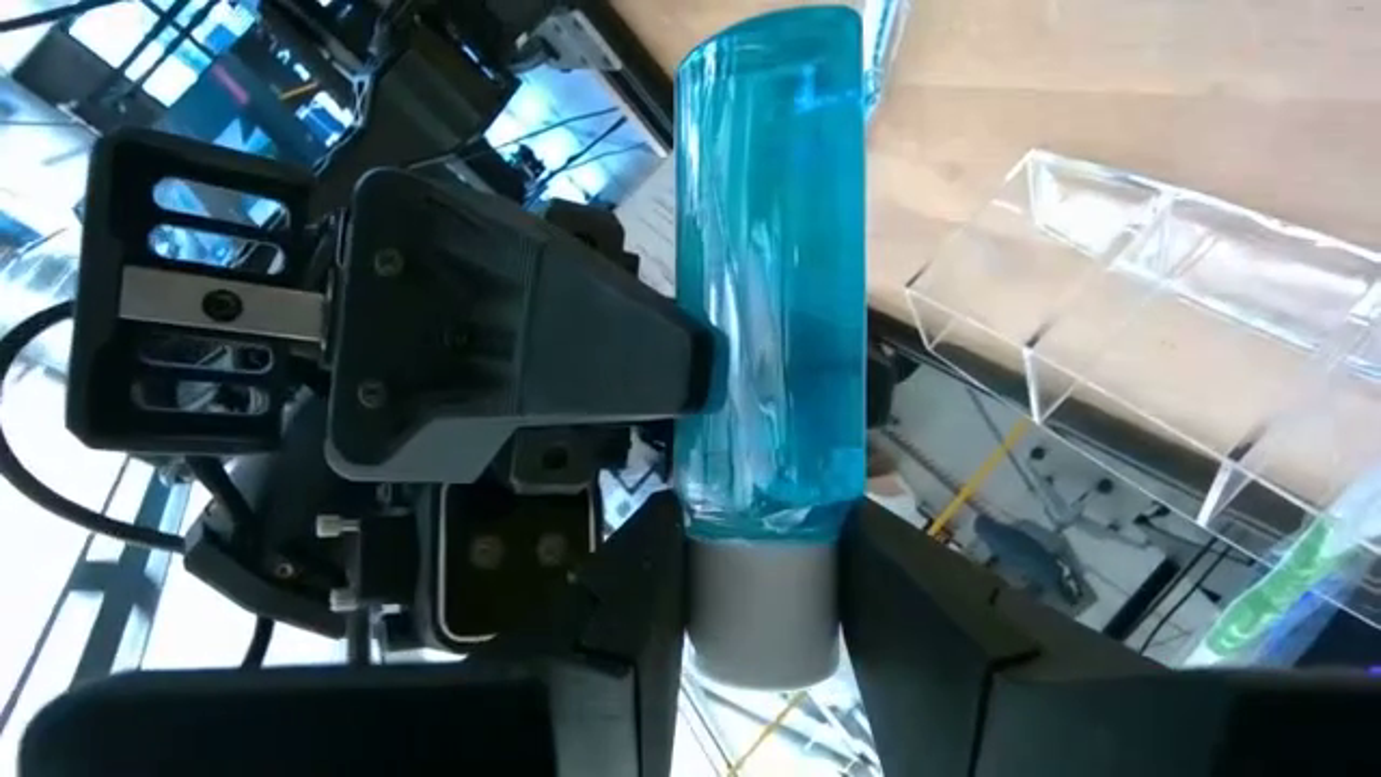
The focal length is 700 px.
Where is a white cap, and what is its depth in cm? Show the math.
Location: (764, 616)
Opposite edges: (763, 542), (763, 689)
Size in pixels = 689 - 542 = 147 px
Real size ≈ 2.0 cm
Depth = focal length × real size / size in pixels = 700 × 2.0 / 147 = 9.5 cm
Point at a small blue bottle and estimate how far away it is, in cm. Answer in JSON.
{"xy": [769, 78], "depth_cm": 9.0}
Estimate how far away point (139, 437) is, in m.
0.124
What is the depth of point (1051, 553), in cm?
335.9
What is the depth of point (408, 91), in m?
0.464
